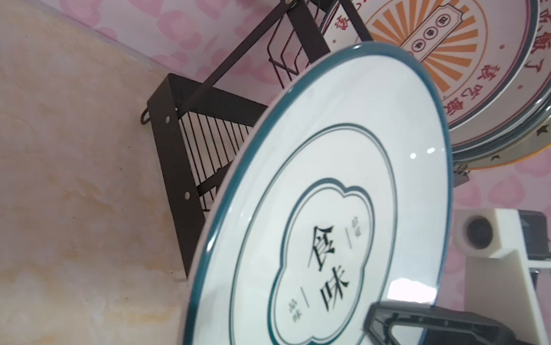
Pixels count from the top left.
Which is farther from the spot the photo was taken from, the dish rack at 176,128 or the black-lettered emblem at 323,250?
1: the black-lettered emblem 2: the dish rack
2
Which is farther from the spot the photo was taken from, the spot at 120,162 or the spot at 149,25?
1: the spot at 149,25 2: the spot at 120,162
1
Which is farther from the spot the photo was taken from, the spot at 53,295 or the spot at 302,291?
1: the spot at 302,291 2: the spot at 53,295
2
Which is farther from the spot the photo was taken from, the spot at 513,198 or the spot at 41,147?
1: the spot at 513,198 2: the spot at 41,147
1
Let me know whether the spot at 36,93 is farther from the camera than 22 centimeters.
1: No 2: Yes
2
